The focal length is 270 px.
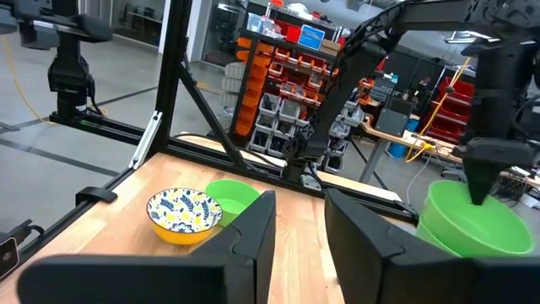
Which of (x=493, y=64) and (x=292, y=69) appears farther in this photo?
(x=292, y=69)

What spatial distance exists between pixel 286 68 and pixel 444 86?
3607 mm

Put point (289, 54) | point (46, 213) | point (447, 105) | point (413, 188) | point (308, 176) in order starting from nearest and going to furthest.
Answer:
point (308, 176) → point (46, 213) → point (289, 54) → point (413, 188) → point (447, 105)

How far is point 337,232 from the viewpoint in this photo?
88 millimetres

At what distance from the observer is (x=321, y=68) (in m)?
2.306

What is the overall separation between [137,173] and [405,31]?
620mm

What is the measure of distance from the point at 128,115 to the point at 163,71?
2730 mm

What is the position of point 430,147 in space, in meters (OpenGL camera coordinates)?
(1.373, 0.071, -2.326)

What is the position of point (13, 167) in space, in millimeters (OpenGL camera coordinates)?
(-1826, -85, -1904)

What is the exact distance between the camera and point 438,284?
1.71 inches

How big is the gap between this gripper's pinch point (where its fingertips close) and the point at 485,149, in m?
0.310

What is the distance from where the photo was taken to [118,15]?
5465 mm

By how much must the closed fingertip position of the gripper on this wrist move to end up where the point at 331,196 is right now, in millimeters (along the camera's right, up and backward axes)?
(11, 4, 12)

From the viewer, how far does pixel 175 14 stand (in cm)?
59.7

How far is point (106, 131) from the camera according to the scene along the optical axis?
0.736 metres

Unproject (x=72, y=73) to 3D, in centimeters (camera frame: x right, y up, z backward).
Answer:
(-49.5, 20.4, -67.0)

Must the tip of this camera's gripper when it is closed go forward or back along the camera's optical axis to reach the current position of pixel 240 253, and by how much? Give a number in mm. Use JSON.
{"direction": "back", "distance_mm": 51}

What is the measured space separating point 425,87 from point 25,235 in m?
5.345

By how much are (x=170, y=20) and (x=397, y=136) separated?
7.469ft

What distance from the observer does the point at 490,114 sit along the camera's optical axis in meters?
0.341

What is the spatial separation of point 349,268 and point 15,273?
1.469ft

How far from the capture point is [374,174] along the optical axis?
12.290 ft

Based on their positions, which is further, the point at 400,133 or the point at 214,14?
the point at 214,14

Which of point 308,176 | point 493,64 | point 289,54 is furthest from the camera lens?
point 289,54

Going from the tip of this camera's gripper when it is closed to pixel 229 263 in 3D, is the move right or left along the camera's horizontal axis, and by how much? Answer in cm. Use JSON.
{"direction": "left", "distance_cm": 1.6}

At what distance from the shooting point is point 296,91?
2.397 m

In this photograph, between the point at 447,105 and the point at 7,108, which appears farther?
the point at 447,105
